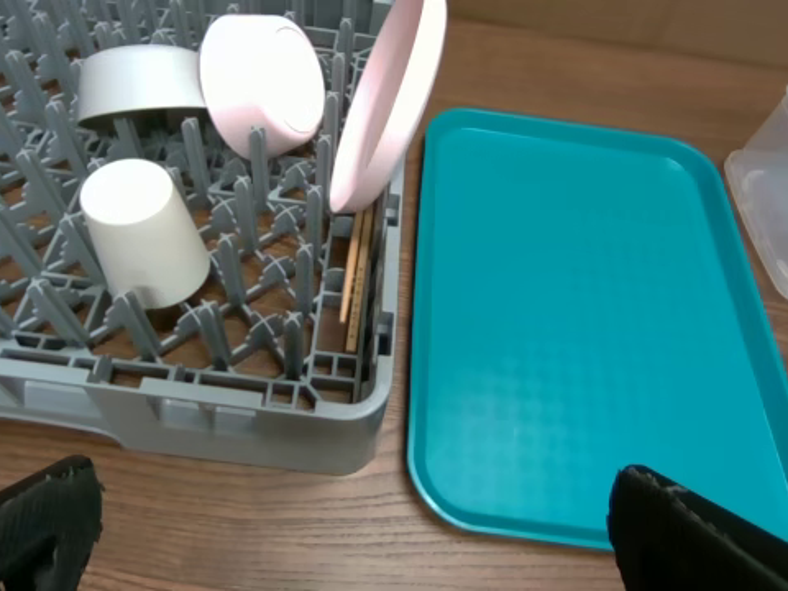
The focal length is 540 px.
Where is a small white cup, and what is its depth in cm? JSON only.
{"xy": [150, 247], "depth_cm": 34.1}
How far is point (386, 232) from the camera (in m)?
0.358
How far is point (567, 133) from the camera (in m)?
0.558
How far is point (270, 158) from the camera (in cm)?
45.9
